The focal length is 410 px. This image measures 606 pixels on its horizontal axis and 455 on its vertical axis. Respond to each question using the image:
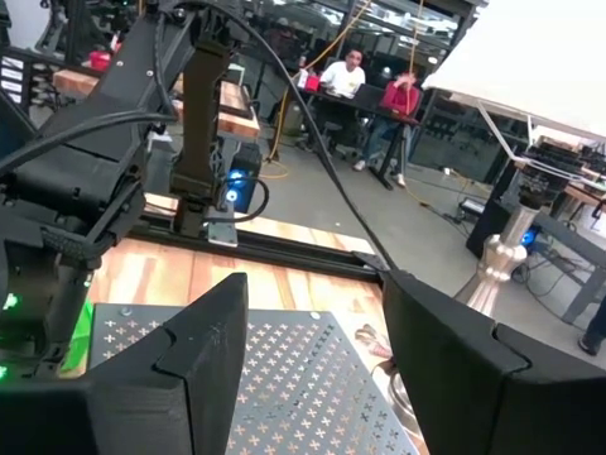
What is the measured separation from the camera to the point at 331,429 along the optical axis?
0.285 metres

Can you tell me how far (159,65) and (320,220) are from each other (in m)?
2.917

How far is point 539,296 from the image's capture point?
3211mm

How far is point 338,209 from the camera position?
3.536 meters

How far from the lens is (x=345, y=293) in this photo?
721 mm

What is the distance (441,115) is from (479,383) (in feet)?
18.211

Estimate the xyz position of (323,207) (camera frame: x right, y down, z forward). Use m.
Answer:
(0.167, -0.164, 3.455)

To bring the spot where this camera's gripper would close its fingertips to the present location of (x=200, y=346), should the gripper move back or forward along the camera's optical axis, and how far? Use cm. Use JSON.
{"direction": "back", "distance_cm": 4.3}

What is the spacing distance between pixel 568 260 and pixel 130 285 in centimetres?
341.8

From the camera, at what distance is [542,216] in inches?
129.17

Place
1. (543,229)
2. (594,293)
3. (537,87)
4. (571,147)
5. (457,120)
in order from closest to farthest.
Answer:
(537,87), (571,147), (594,293), (543,229), (457,120)

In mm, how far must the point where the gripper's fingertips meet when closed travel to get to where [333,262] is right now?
674

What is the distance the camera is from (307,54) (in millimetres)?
4612

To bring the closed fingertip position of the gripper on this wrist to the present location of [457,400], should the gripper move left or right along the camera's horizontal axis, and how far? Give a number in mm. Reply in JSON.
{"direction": "right", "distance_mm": 22}

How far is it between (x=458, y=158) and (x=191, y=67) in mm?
5399

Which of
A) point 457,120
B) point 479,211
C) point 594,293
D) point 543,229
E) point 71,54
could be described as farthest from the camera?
point 457,120

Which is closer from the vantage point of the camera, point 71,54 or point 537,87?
point 537,87

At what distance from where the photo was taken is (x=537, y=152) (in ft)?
1.255

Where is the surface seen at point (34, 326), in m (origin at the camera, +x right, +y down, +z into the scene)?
(-0.146, 0.054, 0.216)

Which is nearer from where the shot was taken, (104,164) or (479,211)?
(104,164)

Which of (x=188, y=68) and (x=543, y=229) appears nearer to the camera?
(x=188, y=68)

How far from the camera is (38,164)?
0.230m

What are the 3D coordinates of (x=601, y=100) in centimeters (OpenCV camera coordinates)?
(19.4, -8.3, 27.4)

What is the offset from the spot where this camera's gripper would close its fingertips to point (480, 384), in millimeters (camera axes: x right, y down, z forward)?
(23, 8, -41)

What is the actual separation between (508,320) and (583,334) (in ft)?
1.646

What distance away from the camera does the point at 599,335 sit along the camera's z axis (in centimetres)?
260.5

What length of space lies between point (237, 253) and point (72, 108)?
1.495ft
